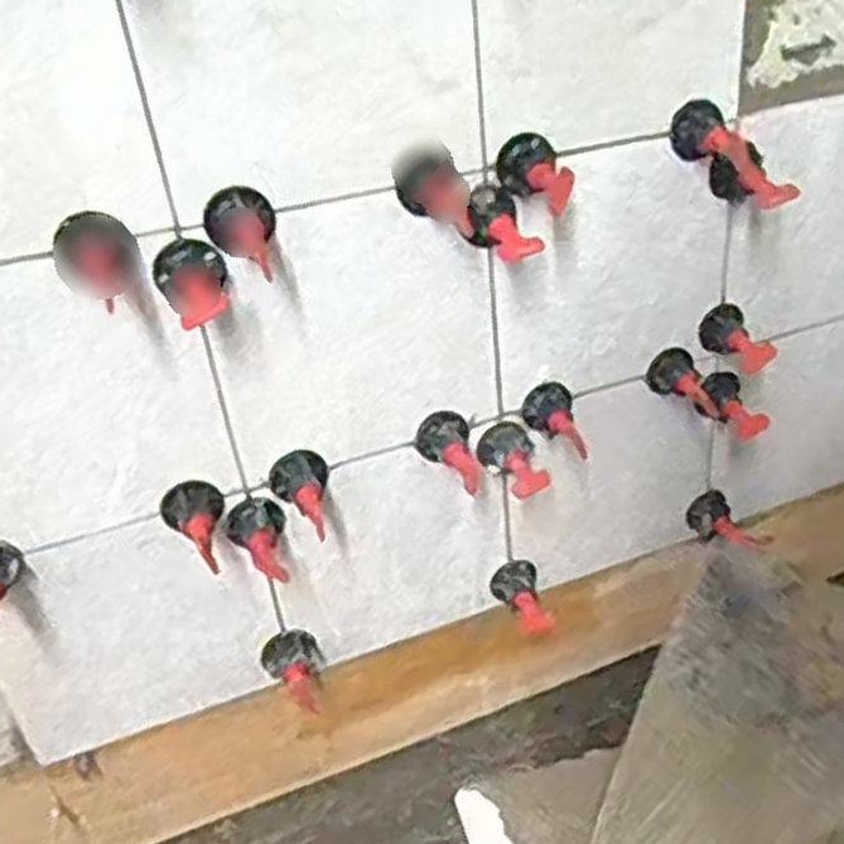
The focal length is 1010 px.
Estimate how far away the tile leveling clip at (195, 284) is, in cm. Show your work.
Endpoints: (170, 242), (219, 318)
Actual size ≈ 4.1 cm
Apparent size = sqrt((219 - 170)^2 + (318 - 242)^2) = 90 px
Distance = focal length * actual size / apparent size = 1010 * 4.1 / 90 = 46.0 cm
